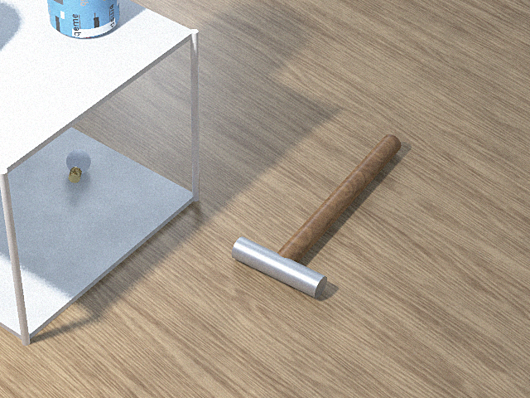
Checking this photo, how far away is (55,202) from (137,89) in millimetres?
239

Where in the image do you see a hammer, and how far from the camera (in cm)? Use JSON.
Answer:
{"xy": [315, 226], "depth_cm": 158.6}

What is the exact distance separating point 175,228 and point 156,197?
0.051 metres

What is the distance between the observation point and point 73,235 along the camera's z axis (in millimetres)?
1590

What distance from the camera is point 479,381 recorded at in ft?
4.776

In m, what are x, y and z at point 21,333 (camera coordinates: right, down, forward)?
(-0.256, 0.142, 1.464)

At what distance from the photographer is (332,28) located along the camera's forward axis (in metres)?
1.911

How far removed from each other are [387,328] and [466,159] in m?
0.305

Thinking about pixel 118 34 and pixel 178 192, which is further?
pixel 178 192

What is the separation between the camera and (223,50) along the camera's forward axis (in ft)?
6.128

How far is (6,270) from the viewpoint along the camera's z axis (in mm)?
1546

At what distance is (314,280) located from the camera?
4.995ft

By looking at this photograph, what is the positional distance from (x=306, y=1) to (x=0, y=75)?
25.52 inches

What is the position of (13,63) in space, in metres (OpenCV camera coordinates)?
(-0.260, -0.140, 1.436)

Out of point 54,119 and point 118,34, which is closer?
point 54,119

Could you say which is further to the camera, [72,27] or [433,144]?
[433,144]

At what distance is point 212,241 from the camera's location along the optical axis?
1.599m

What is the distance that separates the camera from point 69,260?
1.560m
